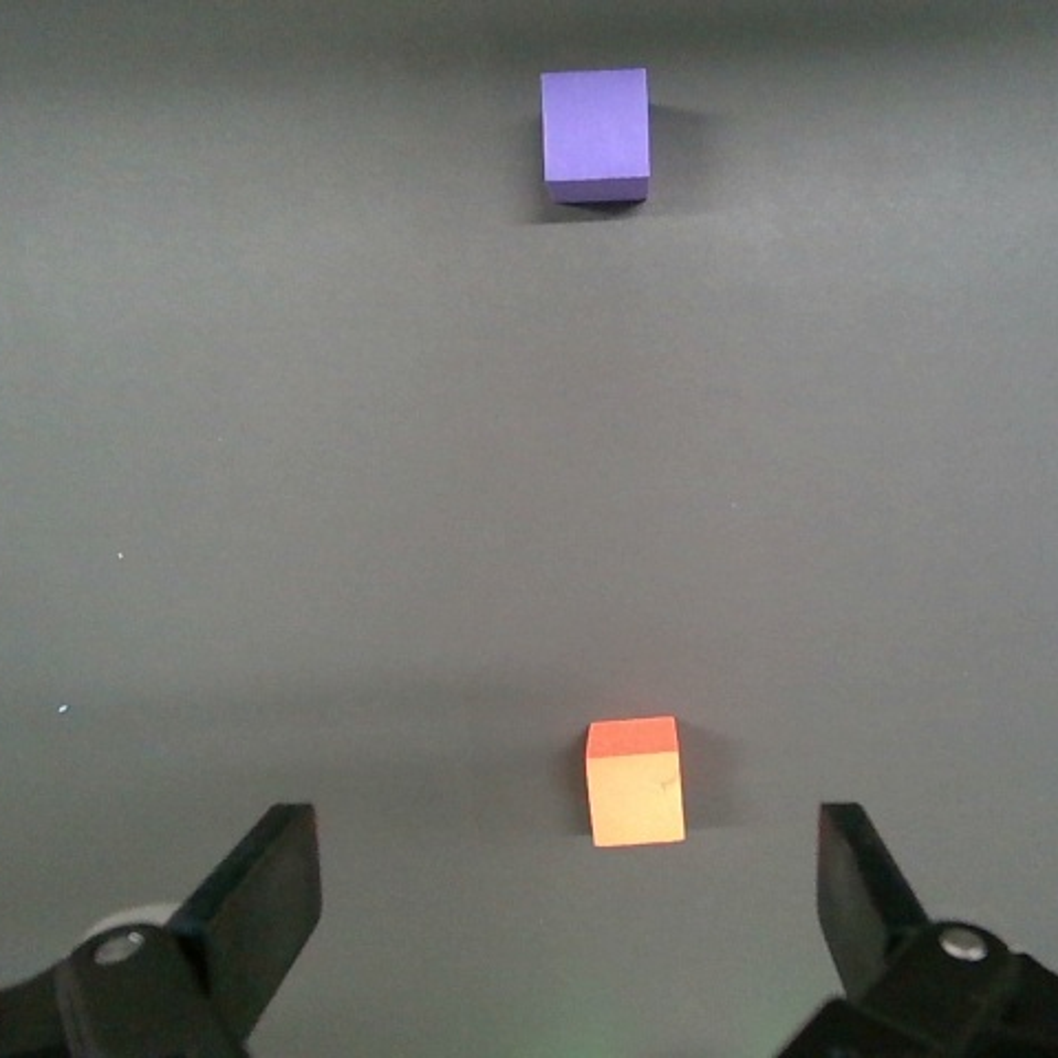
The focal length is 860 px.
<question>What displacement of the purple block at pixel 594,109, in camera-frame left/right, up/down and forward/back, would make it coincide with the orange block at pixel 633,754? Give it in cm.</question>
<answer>right by 2 cm; down by 39 cm; forward by 7 cm</answer>
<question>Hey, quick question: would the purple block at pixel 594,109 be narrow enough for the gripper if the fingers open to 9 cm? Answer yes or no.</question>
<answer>yes</answer>
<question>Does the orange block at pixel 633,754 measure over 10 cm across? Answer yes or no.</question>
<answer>no</answer>
